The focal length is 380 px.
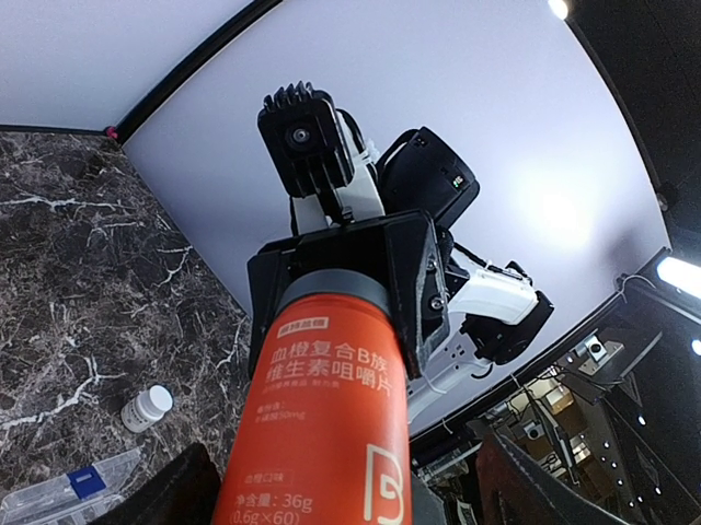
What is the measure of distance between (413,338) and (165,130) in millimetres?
787

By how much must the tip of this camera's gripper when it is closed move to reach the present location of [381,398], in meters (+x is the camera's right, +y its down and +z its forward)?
(0.009, -0.016, 0.008)

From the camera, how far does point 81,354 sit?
331 mm

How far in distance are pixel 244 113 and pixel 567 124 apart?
0.688 meters

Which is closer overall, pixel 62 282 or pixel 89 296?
pixel 62 282

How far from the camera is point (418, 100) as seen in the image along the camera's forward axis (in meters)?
0.687

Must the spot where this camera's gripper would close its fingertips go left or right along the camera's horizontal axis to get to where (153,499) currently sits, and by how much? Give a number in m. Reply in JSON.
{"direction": "left", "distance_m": 0.042}

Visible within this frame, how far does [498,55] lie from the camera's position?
2.127ft

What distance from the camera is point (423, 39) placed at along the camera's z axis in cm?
65.5

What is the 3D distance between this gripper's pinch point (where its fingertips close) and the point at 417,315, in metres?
0.063

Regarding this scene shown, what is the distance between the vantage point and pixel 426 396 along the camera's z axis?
542mm

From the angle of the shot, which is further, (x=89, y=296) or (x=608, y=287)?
(x=608, y=287)

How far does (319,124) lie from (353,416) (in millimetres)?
126

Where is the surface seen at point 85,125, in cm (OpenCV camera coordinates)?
(-50.3, -27.4, 58.8)

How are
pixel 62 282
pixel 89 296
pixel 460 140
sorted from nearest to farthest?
1. pixel 62 282
2. pixel 89 296
3. pixel 460 140

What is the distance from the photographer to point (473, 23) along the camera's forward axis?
0.635 meters

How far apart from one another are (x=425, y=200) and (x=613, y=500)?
6.274 metres

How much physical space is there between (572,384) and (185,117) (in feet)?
3.524

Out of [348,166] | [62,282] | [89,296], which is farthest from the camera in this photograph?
[89,296]

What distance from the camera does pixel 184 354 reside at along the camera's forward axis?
48.9 centimetres

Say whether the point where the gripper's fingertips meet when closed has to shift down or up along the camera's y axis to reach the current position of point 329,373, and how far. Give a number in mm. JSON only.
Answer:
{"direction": "up", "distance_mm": 24}

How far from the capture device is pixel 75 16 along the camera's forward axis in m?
0.341

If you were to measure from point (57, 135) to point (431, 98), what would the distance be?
0.696m

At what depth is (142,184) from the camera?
0.663 meters

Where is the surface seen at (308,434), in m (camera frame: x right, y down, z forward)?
(-0.008, 0.041, 0.085)

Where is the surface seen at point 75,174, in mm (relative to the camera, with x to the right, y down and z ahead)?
(-423, -143, 482)

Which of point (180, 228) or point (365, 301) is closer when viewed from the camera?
point (365, 301)
